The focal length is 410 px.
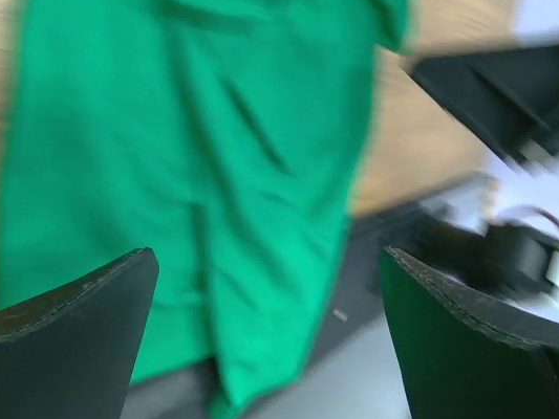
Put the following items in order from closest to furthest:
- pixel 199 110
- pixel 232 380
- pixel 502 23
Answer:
1. pixel 199 110
2. pixel 232 380
3. pixel 502 23

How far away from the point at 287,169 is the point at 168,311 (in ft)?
0.379

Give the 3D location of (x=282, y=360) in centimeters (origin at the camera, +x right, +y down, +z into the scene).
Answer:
(0.2, 11.7, 31.4)

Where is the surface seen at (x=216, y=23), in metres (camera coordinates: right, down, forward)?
(-0.032, -0.093, 0.206)

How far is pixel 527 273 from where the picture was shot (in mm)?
401

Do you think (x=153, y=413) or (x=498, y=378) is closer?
(x=498, y=378)

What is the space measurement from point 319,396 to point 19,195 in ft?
1.104

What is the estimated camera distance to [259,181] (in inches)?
10.04

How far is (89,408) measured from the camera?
101 millimetres

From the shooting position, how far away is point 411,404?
4.59 inches

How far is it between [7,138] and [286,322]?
8.56 inches

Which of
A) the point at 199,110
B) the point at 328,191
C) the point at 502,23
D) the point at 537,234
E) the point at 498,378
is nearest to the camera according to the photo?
the point at 498,378

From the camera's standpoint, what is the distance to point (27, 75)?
0.151 meters

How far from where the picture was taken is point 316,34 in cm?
26.4

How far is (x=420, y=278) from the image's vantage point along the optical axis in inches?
4.35

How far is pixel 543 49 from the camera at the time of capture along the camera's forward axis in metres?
0.195

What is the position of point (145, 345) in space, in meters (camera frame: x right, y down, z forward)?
(-0.074, 0.075, 0.225)

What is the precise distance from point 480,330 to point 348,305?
1.083 feet

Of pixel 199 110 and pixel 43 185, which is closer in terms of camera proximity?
pixel 43 185

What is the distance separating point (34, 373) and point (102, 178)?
119mm

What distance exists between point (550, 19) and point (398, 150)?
446 millimetres

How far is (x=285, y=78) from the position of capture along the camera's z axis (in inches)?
9.92

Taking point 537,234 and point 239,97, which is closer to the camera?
point 239,97
